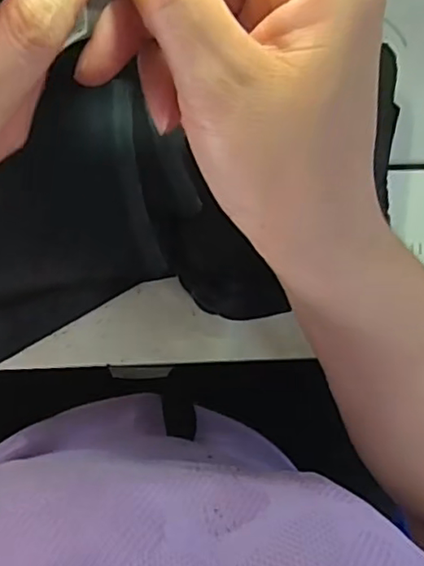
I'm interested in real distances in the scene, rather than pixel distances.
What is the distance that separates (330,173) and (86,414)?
0.33 m

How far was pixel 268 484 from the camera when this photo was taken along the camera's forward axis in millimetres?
231

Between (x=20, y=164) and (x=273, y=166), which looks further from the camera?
(x=20, y=164)

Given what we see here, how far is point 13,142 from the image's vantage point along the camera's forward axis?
0.684 ft

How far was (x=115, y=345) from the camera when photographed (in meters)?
0.35

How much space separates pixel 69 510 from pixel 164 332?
0.16 m

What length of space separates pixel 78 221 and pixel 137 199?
0.03 metres

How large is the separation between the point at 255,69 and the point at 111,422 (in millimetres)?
316

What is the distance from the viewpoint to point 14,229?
274mm

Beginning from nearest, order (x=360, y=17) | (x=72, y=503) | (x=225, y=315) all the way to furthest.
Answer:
(x=360, y=17) < (x=72, y=503) < (x=225, y=315)

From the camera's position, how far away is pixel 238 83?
6.56 inches

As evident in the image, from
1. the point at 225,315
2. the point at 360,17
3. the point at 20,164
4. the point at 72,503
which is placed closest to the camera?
the point at 360,17

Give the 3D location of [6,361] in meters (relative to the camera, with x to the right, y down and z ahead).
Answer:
(-0.120, 0.046, 0.337)

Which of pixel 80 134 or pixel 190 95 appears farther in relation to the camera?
pixel 80 134

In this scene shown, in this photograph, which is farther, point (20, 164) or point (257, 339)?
point (257, 339)

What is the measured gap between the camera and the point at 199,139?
0.586 ft

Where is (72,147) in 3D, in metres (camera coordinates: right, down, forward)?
(-0.064, -0.061, 0.270)

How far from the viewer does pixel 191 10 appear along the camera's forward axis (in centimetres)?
16.0

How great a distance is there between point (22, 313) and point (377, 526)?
215 millimetres

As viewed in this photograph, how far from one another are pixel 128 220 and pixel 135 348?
3.94 inches

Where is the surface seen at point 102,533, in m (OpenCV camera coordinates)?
(-0.037, 0.085, 0.197)

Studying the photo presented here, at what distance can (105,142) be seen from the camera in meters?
0.27

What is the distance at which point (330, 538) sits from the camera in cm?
20.8
